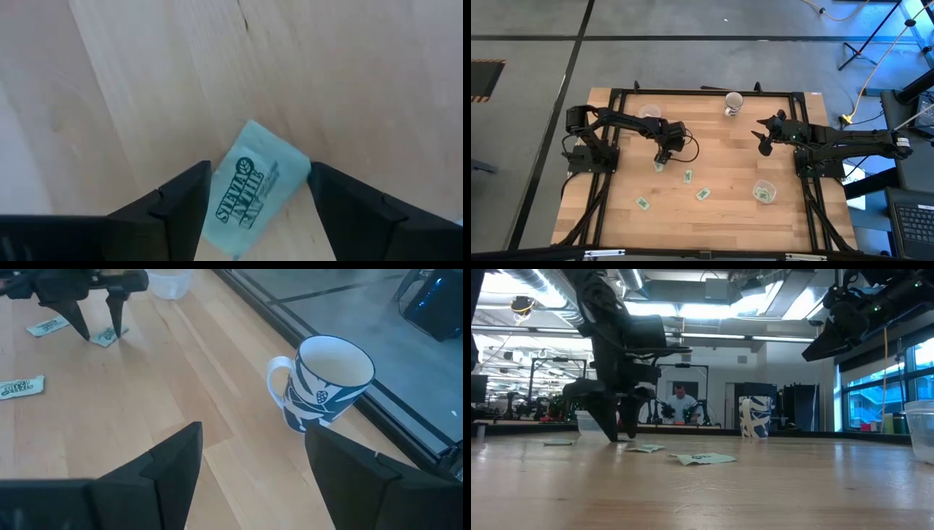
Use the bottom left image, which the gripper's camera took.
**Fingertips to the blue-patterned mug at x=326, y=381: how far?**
15 centimeters away.

